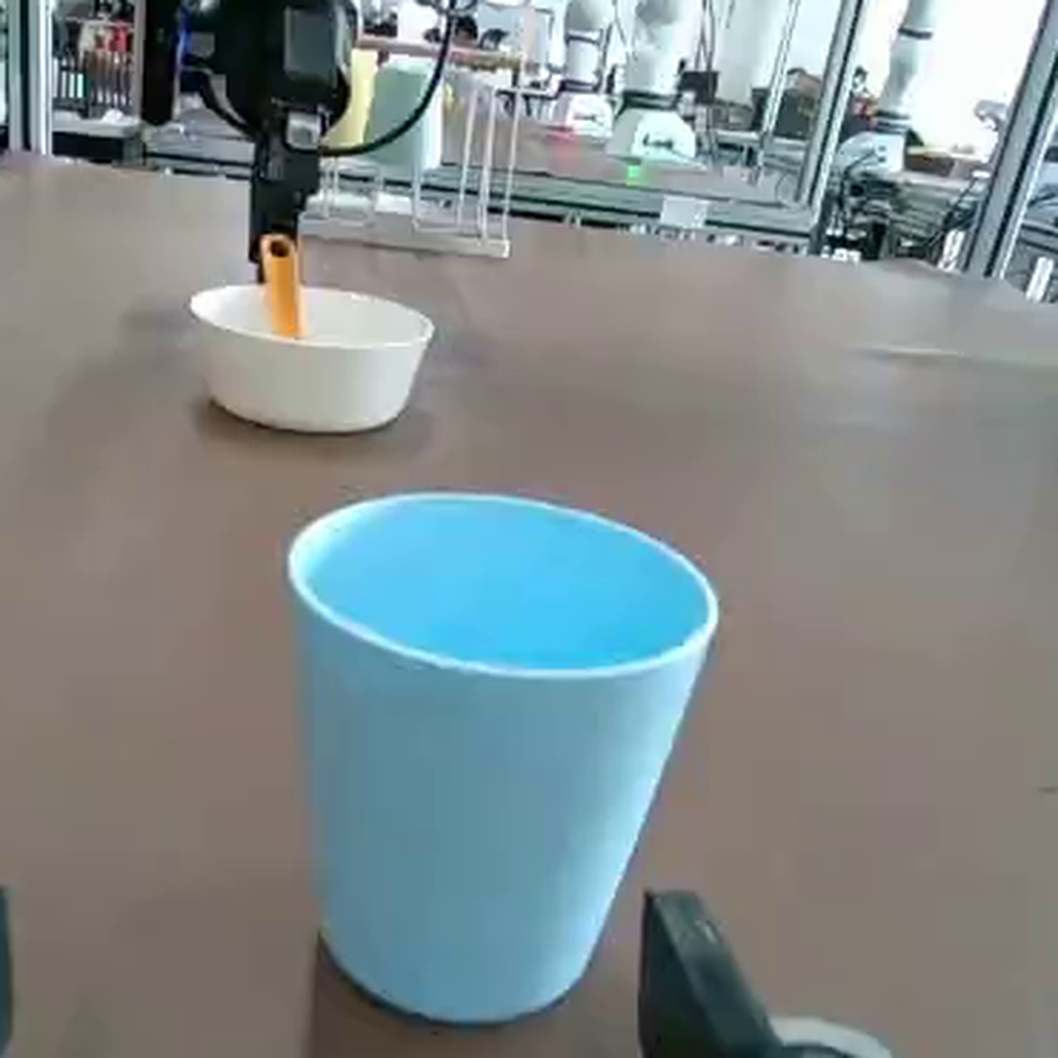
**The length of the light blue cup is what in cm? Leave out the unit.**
10.2

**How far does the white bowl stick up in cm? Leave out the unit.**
4.6

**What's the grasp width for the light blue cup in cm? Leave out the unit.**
6.3

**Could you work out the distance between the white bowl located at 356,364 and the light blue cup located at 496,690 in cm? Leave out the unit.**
34.8

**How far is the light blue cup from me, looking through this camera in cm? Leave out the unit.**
17.0

